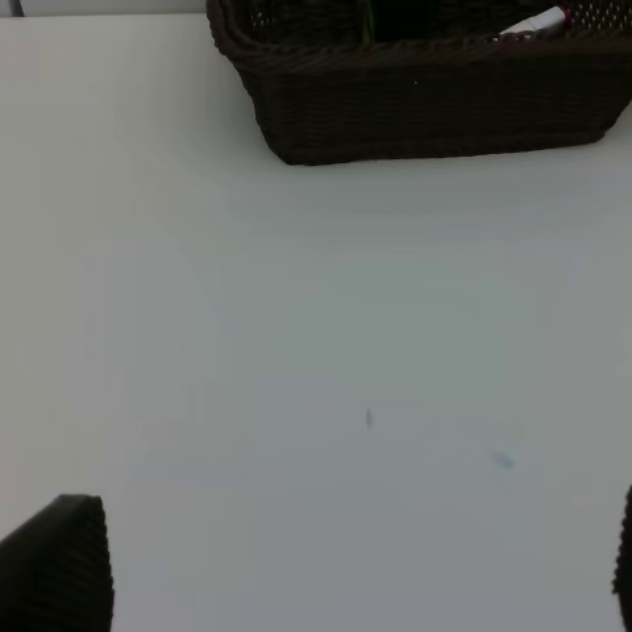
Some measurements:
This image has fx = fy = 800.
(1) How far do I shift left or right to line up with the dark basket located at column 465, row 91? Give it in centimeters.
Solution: Right 7.3 centimetres.
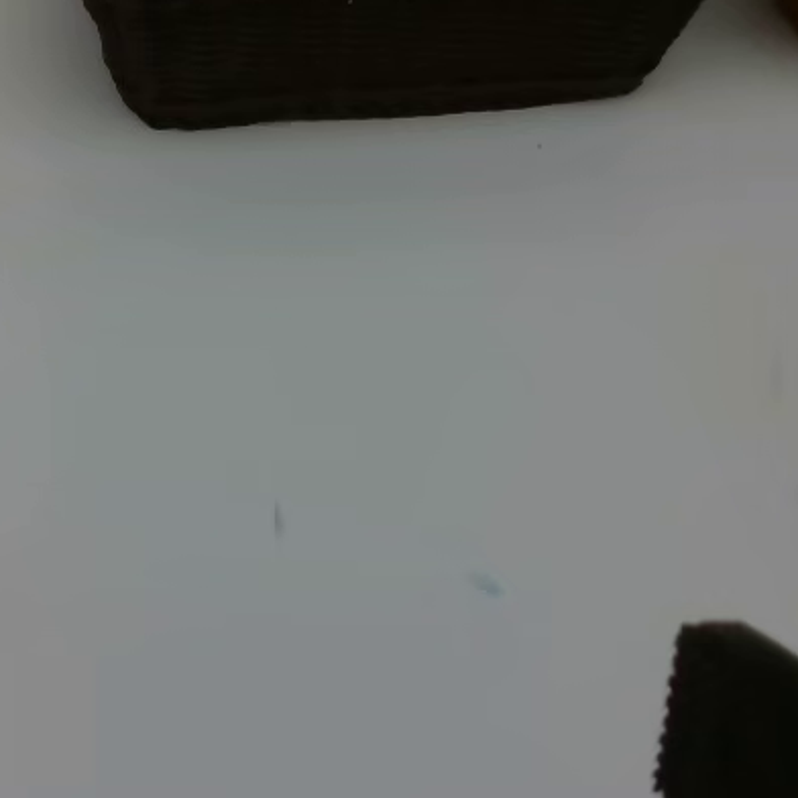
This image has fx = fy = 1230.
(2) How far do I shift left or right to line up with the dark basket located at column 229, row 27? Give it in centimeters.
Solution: Left 0.4 centimetres.
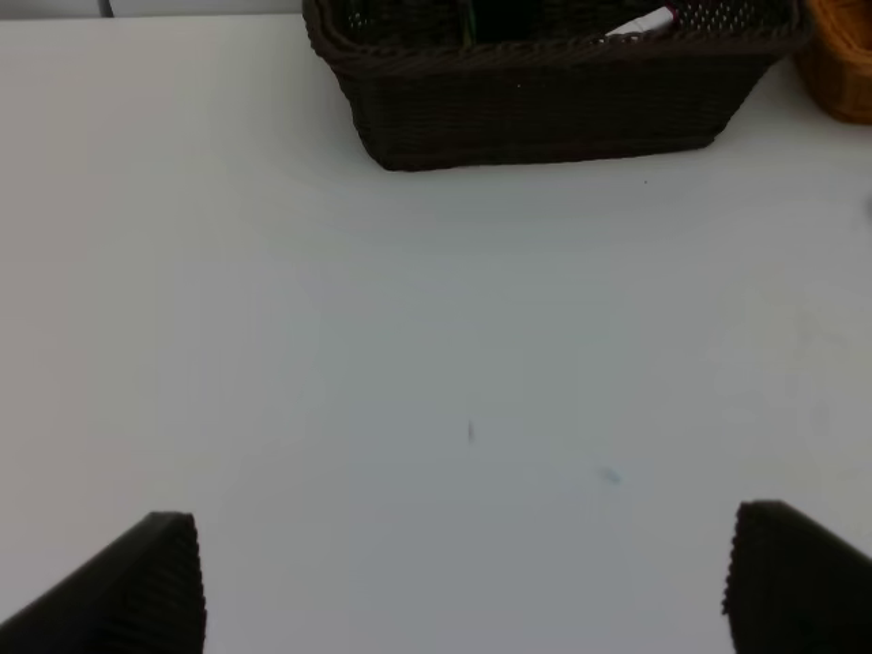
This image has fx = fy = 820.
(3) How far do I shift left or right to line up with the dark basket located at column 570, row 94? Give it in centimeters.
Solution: Right 7.3 centimetres.
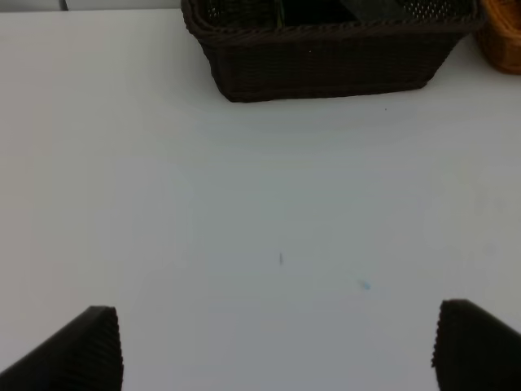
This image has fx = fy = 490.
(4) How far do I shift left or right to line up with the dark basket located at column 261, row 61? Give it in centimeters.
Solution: Left 0.4 centimetres.
